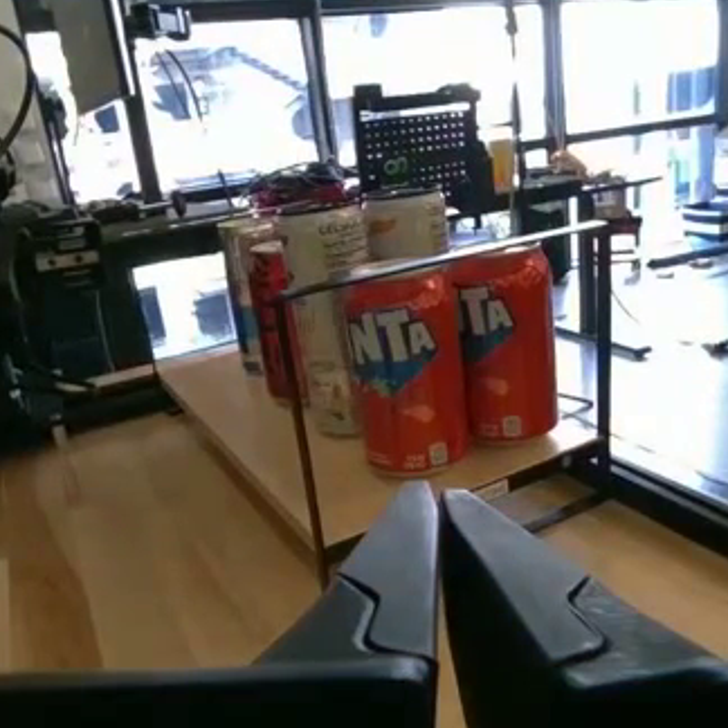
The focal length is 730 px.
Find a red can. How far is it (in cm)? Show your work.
Position in the image: (401, 308)
Edges: (353, 381), (462, 368)
Span in the image = sqrt((462 - 353)^2 + (381 - 368)^2) = 110 px
Physical span ≈ 6.4 cm
Depth = focal length * physical span / span in the image = 730 * 6.4 / 110 = 42.5 cm
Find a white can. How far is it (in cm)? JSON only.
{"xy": [320, 230], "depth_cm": 46.1}
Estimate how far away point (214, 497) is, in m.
0.548
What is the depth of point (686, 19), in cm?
459.2
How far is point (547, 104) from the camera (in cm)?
435.2
